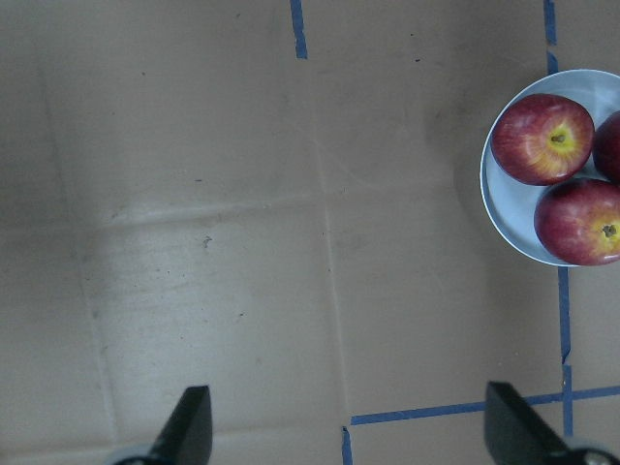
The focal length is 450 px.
[INFO] fingertip plane to the plate at (503, 208): 284mm.
[INFO] alignment offset from the tool axis to the plate at (503, 208): Right: 174mm and up: 55mm.
